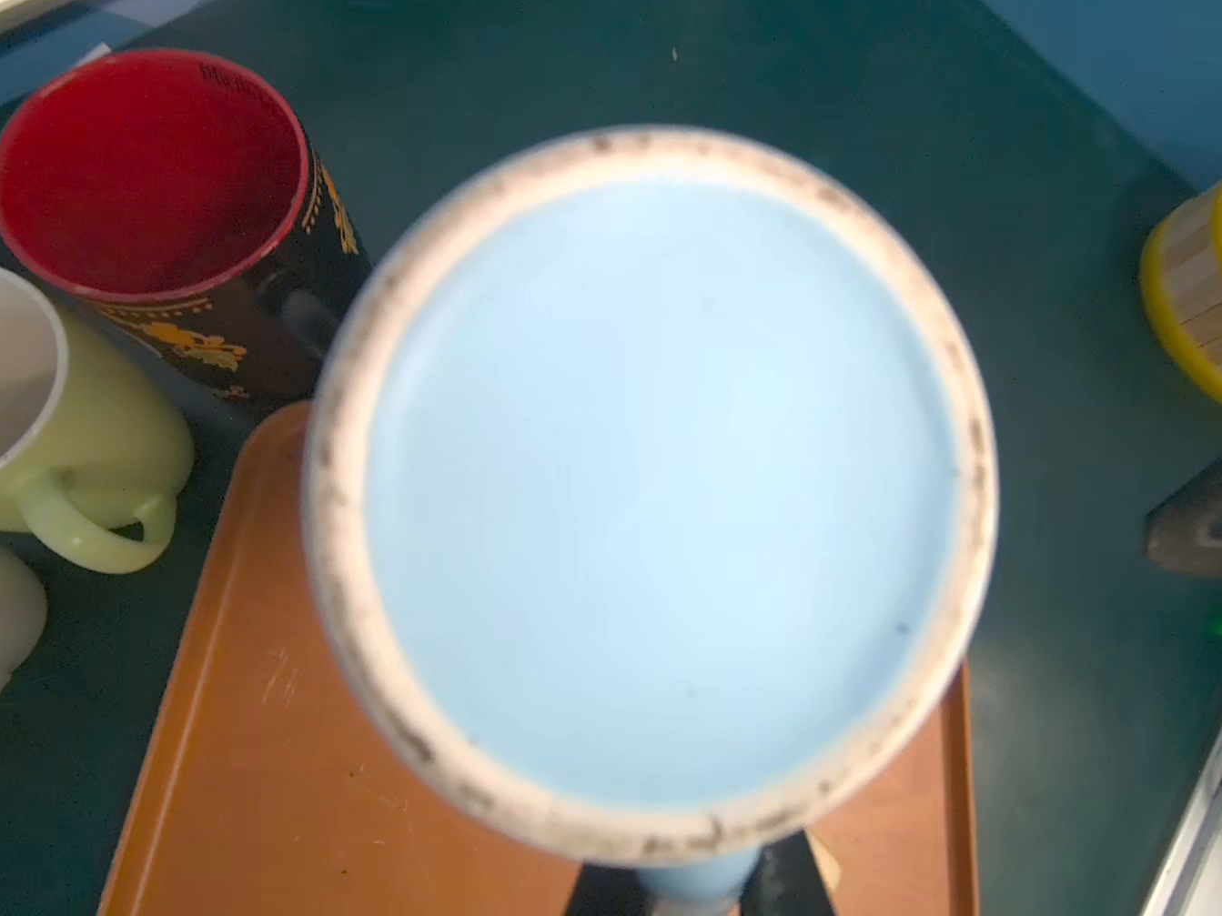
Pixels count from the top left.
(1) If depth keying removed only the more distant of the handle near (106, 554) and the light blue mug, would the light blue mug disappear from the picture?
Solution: no
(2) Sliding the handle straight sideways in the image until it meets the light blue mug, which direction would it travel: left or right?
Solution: right
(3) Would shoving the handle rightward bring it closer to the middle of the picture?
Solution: yes
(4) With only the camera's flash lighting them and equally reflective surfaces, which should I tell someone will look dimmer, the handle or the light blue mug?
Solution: the handle
